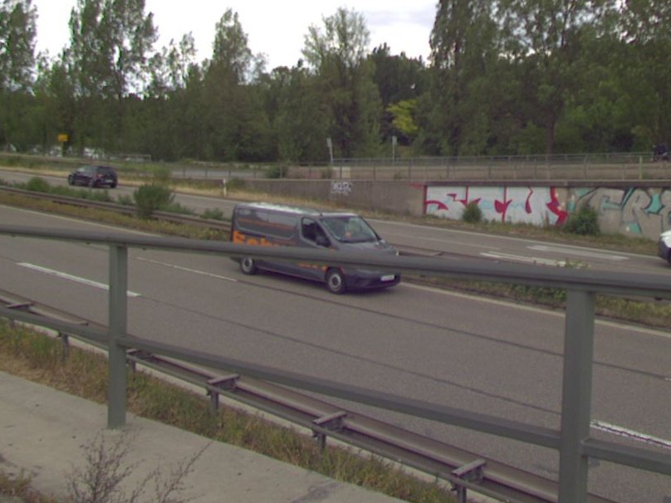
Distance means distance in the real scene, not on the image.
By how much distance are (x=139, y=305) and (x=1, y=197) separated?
2570cm

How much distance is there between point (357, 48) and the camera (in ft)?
208

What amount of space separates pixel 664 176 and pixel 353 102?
29549 mm

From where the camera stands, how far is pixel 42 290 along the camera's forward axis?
20849 millimetres

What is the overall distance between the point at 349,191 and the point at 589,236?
1458 centimetres

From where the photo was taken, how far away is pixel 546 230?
3688cm

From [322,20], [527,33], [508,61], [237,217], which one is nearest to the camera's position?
[237,217]

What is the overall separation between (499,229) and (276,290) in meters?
18.3

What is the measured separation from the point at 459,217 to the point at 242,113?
1405 inches

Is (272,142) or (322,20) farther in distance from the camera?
(272,142)

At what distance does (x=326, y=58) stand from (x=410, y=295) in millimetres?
43328

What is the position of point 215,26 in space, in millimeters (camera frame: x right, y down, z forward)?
(-11485, -20933, 78152)

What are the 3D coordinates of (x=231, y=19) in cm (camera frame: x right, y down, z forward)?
(-995, -2156, 7786)

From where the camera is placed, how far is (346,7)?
204ft

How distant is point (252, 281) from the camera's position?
2320cm

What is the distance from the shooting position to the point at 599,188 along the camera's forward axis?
35.2 metres

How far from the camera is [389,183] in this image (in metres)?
43.7

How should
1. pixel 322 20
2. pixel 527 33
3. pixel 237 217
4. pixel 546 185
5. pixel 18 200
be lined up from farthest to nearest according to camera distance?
pixel 322 20 → pixel 527 33 → pixel 18 200 → pixel 546 185 → pixel 237 217

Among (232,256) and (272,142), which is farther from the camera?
(272,142)

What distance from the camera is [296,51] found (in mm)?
62907

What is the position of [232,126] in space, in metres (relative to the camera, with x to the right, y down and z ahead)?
(-9.08, -10.67, 72.29)

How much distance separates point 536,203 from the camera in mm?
37589
